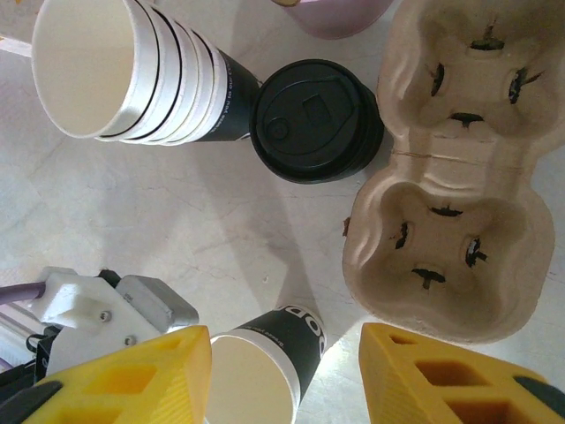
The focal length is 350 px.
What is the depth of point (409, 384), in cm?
6.1
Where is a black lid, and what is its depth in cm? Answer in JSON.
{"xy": [316, 124], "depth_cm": 23.8}
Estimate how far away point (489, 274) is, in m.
0.205
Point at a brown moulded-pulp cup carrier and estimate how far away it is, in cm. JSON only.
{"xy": [450, 243], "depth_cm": 24.0}
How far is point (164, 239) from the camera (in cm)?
41.5
